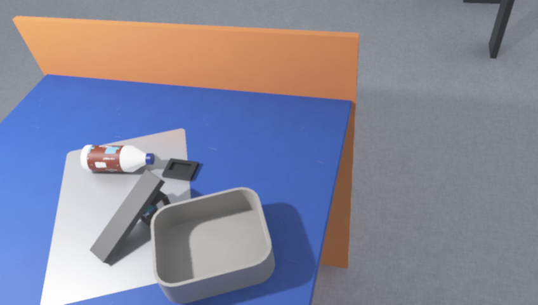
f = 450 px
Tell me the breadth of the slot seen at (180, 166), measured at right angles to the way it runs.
0.028m

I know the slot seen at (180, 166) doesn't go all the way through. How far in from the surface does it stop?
0.008m

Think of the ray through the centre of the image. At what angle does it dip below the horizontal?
46°

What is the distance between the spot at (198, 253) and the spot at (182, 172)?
0.234m

